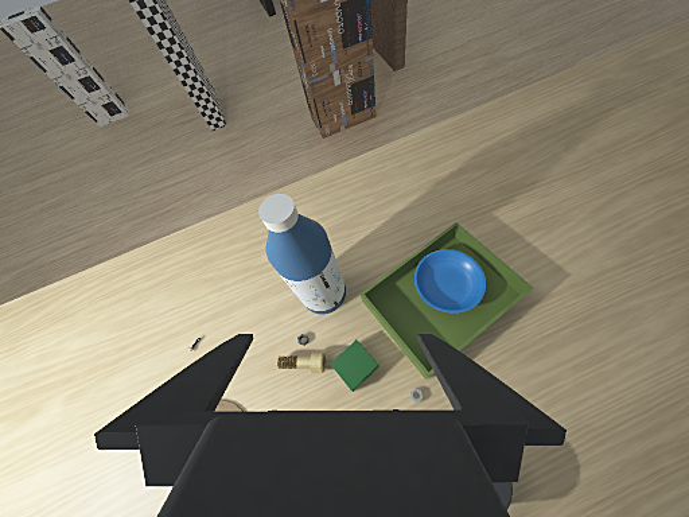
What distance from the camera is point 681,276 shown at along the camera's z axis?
0.37 metres

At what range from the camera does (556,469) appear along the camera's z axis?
0.30m

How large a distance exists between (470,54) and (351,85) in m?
0.87

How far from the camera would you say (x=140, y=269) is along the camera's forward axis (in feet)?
1.58

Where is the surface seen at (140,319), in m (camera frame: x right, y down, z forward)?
(-0.301, 0.090, 0.442)

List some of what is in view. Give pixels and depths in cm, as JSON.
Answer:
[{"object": "tray", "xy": [425, 318], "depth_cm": 38.4}, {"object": "bowl", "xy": [450, 280], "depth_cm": 39.7}, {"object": "block", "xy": [354, 365], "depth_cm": 35.2}, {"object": "bolt", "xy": [304, 362], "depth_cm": 36.3}, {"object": "bottle", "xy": [302, 255], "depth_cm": 27.4}]

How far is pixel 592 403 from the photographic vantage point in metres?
0.32

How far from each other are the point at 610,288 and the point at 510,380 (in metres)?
0.18

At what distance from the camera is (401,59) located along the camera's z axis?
1.73 metres

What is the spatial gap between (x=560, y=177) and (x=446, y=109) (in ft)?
4.33

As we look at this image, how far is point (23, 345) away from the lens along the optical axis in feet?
1.47

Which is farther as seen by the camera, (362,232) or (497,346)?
(362,232)

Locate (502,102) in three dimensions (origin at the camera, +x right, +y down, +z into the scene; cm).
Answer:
(28.5, -28.0, 53.9)

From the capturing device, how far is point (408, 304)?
1.294ft

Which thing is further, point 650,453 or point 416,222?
point 416,222

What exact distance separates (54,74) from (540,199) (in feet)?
7.89

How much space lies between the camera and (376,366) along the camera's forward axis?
34.9 cm

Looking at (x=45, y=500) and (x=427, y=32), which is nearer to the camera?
(x=45, y=500)
